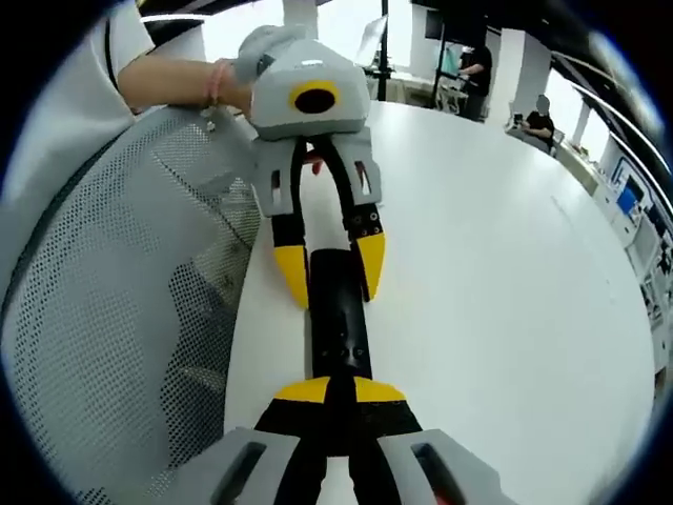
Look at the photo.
From this vantage point, how far off is the table seen at (505,295)?
Approximately 16.9 centimetres.
depth from camera for the spot at pixel (494,399)
Approximately 11.8 centimetres.
From the camera's viewpoint, is the spot at pixel (467,283) closer in than the remote seen at (337,327)?
No.
If I'm looking through this camera, how far away is the spot at pixel (444,403)?
Approximately 12.2 centimetres.
Compare the depth of the spot at pixel (484,379) and the spot at pixel (437,99). Which is farther?
The spot at pixel (437,99).
How much distance lies between the table seen at (505,295) and the remote seen at (337,327), point to point?
Approximately 16.5 centimetres.
What's the depth of the spot at pixel (252,297) in this frame?
Approximately 16.9 centimetres.
What distance is the spot at pixel (371,256) from the camera at?
Approximately 15.4 centimetres.
